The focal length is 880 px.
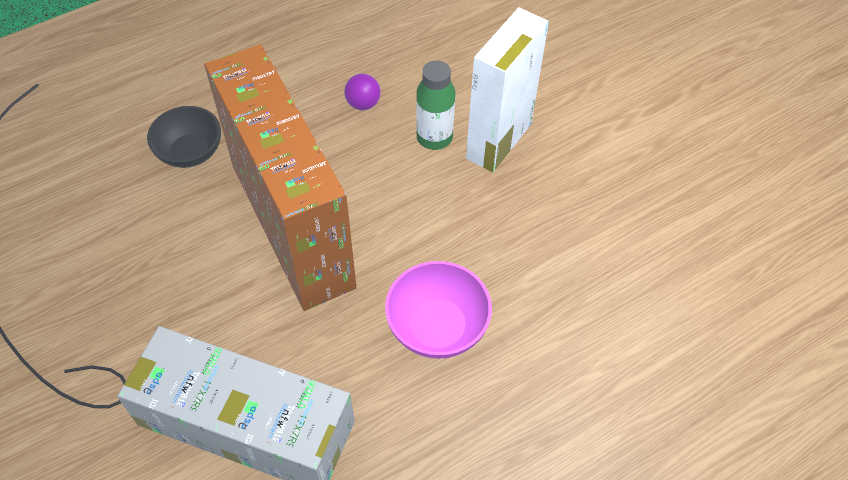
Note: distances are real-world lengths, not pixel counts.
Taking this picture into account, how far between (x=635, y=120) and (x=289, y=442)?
1.820 feet

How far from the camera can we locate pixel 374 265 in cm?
91.9

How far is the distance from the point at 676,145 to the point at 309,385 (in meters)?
0.51

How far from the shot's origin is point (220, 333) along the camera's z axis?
0.87 m

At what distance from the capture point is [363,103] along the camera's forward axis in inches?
39.64

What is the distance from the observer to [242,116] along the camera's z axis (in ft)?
2.66

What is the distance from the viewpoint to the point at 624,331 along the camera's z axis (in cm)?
88.0

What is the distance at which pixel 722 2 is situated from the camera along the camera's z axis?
113.9 centimetres

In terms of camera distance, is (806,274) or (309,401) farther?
(806,274)

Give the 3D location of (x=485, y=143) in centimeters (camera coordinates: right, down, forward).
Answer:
(6.6, -10.4, 95.3)

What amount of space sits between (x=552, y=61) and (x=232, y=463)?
60.3 centimetres

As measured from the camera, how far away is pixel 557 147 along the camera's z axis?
1006 millimetres

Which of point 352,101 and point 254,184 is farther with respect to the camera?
point 352,101

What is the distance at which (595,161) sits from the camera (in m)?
1.00

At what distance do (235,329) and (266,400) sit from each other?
0.14 metres

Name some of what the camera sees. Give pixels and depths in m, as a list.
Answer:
- box (238, 407): 0.759 m
- bottle (435, 106): 0.941 m

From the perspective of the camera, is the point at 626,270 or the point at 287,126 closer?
the point at 287,126

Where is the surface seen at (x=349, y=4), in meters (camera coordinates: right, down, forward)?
(-0.095, -0.302, 1.130)
